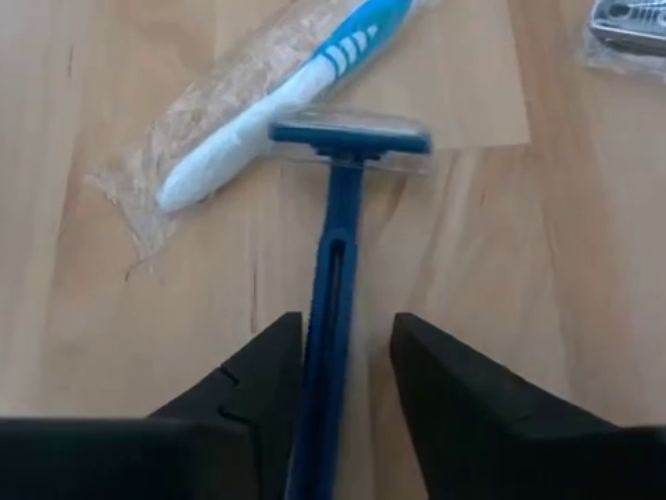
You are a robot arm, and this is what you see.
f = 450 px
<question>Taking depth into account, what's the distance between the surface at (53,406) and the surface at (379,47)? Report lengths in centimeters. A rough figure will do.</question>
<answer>12 centimeters</answer>
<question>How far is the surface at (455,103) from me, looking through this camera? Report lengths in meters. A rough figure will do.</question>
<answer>0.11 meters</answer>
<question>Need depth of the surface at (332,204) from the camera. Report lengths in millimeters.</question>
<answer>106 millimeters</answer>
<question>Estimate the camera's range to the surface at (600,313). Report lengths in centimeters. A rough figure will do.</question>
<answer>10 centimeters</answer>
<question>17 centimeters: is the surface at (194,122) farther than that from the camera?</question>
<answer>no</answer>
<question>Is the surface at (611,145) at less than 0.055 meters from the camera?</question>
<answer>no</answer>
